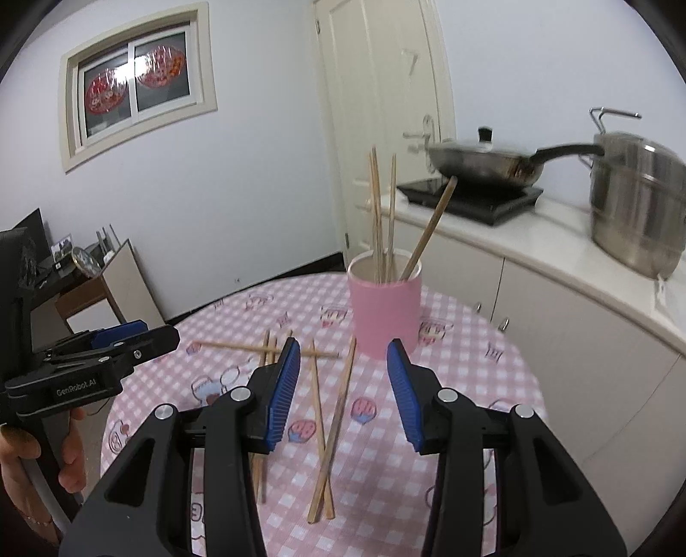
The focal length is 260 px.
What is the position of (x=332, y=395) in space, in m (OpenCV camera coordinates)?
(-0.010, 0.126, 0.270)

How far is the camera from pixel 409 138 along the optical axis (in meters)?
1.024

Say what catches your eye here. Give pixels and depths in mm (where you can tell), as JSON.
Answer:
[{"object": "white counter", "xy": [558, 240], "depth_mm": 377}, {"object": "steel pot", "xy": [639, 202]}, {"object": "cup", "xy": [384, 309], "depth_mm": 262}, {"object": "lidded pan", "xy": [480, 163], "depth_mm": 465}, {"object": "small window", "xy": [137, 82]}]

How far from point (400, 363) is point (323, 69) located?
1.799 metres

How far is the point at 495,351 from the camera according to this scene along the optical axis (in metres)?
0.279

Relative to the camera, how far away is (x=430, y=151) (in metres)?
0.577

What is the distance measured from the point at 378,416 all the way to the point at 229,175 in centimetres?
153.8

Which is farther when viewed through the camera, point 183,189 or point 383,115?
point 183,189

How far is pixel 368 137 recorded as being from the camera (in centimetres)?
126.0

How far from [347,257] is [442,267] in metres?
1.448

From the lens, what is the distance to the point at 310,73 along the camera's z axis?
132.9 cm

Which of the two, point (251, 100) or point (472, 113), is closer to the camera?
point (472, 113)

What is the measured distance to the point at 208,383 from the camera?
0.294 metres

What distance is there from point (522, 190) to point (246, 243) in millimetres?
1517

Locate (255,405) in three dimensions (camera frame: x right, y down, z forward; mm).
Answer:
(-27, 39, 73)

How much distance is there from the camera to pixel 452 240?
1.562 ft

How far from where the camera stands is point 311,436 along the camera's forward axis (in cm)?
22.6

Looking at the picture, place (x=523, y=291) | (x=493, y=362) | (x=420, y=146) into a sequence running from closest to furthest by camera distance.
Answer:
(x=493, y=362)
(x=523, y=291)
(x=420, y=146)
